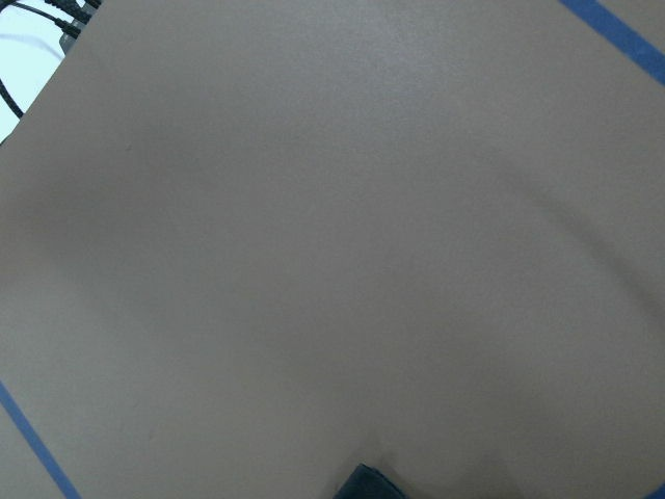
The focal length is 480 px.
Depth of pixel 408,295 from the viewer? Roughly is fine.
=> 243 millimetres.
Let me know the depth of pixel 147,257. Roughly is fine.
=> 290 millimetres.
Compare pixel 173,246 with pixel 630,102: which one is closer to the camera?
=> Pixel 630,102.
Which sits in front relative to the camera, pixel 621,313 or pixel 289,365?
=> Pixel 621,313.
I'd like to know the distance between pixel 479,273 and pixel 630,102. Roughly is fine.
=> 103 millimetres.
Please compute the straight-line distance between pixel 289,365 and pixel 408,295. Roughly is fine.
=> 74 millimetres.
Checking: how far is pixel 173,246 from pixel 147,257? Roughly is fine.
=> 19 millimetres.
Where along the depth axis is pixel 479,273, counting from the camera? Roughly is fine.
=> 235 millimetres.
